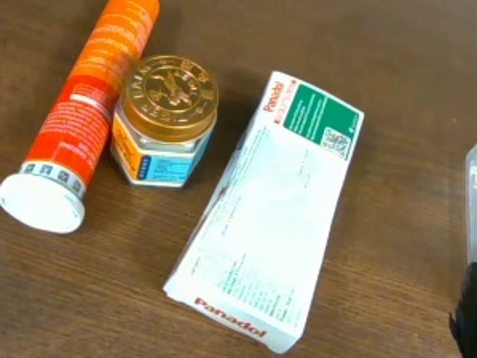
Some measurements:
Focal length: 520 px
The carton located at column 248, row 269 is approximately 4.9 cm in width.
Side to side, the width of the gold-capped jar located at column 166, row 111 is about 3.9 cm.
A ruler laid along the gold-capped jar located at column 166, row 111 would read about 5.7 cm.
